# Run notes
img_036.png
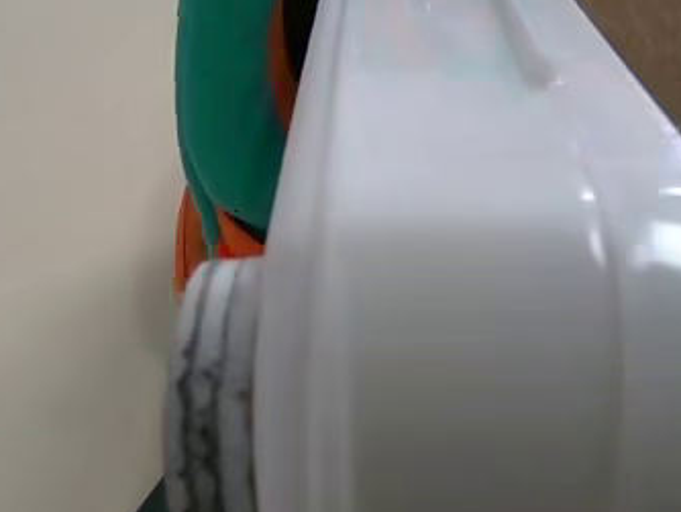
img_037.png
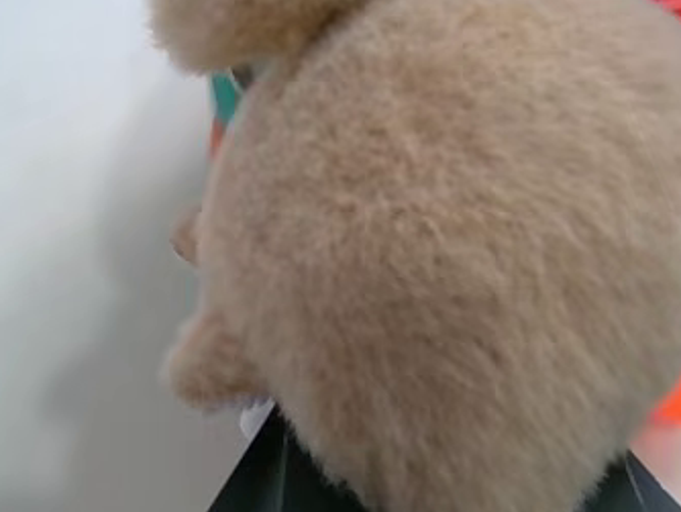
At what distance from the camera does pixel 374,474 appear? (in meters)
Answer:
Roughly 0.062 m.
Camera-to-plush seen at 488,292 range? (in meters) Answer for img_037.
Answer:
That's 0.059 m.
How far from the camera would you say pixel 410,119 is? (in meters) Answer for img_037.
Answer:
Approximately 0.067 m.
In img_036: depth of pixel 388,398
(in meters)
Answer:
Somewhere near 0.052 m.
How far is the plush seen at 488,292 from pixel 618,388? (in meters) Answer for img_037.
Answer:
Looks like 0.014 m.
